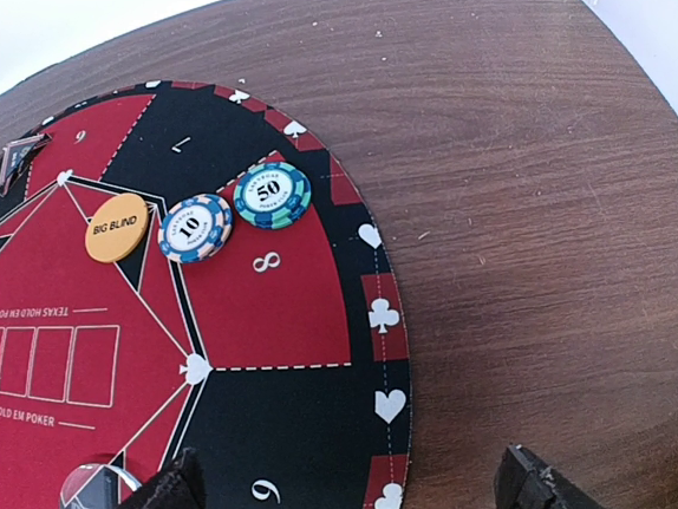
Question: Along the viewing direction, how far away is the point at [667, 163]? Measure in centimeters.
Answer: Approximately 20 centimeters

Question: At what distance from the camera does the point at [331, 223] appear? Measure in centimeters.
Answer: Approximately 21 centimeters

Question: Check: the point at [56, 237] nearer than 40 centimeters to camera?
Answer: Yep

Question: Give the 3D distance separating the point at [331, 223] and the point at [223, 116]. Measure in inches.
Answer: Approximately 5 inches

